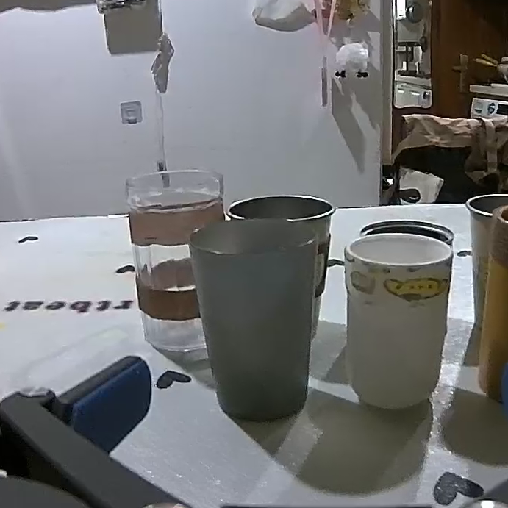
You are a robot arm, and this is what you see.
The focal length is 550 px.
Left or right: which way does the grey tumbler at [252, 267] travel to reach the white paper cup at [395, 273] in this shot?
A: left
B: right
B
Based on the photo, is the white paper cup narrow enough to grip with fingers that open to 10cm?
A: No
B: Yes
B
